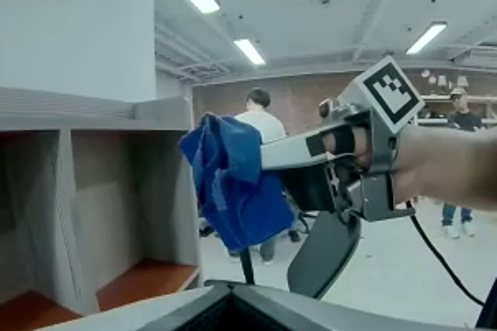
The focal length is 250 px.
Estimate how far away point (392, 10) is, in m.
2.766
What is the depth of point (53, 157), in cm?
21.3
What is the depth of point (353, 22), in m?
3.225
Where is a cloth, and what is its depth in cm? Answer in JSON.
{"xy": [232, 177], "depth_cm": 19.8}
